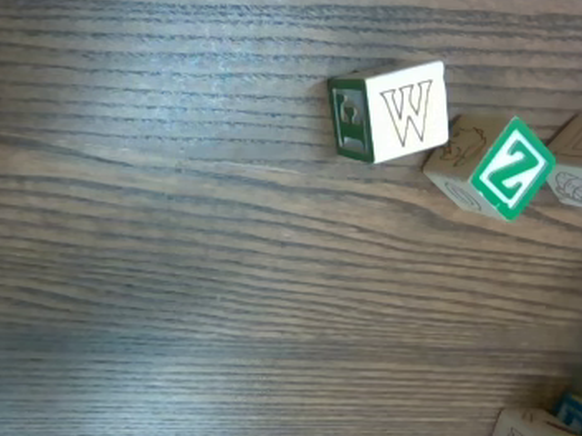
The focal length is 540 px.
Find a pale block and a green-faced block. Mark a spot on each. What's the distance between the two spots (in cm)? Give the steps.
Pale block: at (387, 101), depth ≈ 18.3 cm
Green-faced block: at (490, 167), depth ≈ 20.2 cm
Offset in the image plane ≈ 4.8 cm
Depth offset = 20.2 − 18.3 = 1.9 cm
Distance = √(offset in the image plane² + depth offset²) = √(4.8² + 1.9²) = 5.2 cm
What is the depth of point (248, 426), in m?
0.247
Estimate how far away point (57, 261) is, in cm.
19.9
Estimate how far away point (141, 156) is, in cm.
19.5
